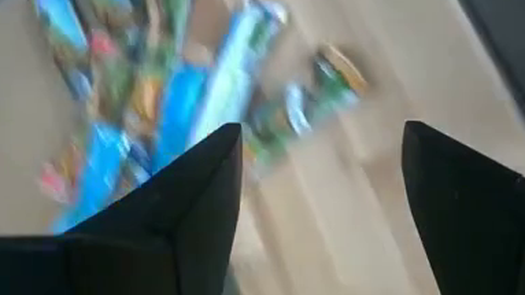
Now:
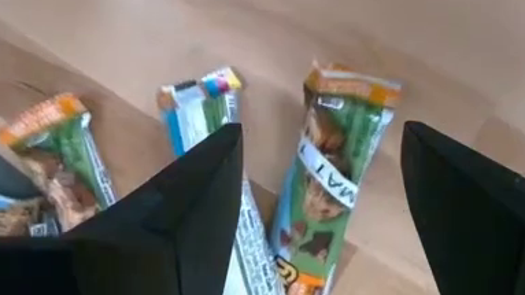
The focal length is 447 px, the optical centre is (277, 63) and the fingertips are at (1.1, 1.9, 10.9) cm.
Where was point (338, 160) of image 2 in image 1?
[307, 102]
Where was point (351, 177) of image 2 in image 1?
[309, 119]
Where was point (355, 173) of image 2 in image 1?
[313, 118]
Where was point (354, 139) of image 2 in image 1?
[323, 96]
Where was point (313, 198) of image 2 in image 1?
[280, 116]
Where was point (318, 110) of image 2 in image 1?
[316, 67]
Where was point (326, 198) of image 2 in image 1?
[287, 121]
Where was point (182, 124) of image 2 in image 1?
[238, 23]
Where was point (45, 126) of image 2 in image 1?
out of view
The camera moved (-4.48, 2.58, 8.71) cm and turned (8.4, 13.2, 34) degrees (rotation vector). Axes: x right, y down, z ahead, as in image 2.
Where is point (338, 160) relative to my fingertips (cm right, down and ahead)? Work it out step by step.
Match in image 1: (307, 102)
Lens distortion: small
With the camera's turn undone = (307, 102) rotated by (-8.4, -13.2, -34) degrees = (245, 172)
Shift in x = 245 - 338 = -93 px
Pixels from centre = 245 - 277 = -32 px
Depth = (focal length * move right - pixels from centre * move ahead) / shift = (447 * (-4.48) - (-32) * 8.71) / (-93) = (-2002.56 - (-278.72)) / (-93) = -1723.84 / (-93) = 18.5 cm
Right of the camera = (x - centre x) * depth / focal length = (338 - 277) * 18.5 / 447 = 2.5 cm
Down from the camera = (y - centre y) * depth / focal length = (160 - 63) * 18.5 / 447 = 4.0 cm
Offset = (right, down, depth) - fingertips = (2.5, 4.0, 18.5) - (1.1, 1.9, 10.9) = (1.4, 2.1, 7.6) cm
Would the fingertips close on that exact spot? no
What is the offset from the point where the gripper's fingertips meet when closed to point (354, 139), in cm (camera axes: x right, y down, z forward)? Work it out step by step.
Match in image 1: (323, 96)
Lens distortion: small
With the camera's turn undone = (323, 96) rotated by (-8.4, -13.2, -34) degrees = (255, 157)
Shift in x = 255 - 354 = -99 px
Pixels from centre = 255 - 277 = -22 px
Depth = (focal length * move right - pixels from centre * move ahead) / shift = (447 * (-4.48) - (-22) * 8.71) / (-99) = (-2002.56 - (-191.62)) / (-99) = -1810.94 / (-99) = 18.3 cm
Right of the camera = (x - centre x) * depth / focal length = (354 - 277) * 18.3 / 447 = 3.2 cm
Down from the camera = (y - centre y) * depth / focal length = (139 - 63) * 18.3 / 447 = 3.1 cm
Offset = (right, down, depth) - fingertips = (3.2, 3.1, 18.3) - (1.1, 1.9, 10.9) = (2.1, 1.2, 7.4) cm
Would the fingertips close on that exact spot? no
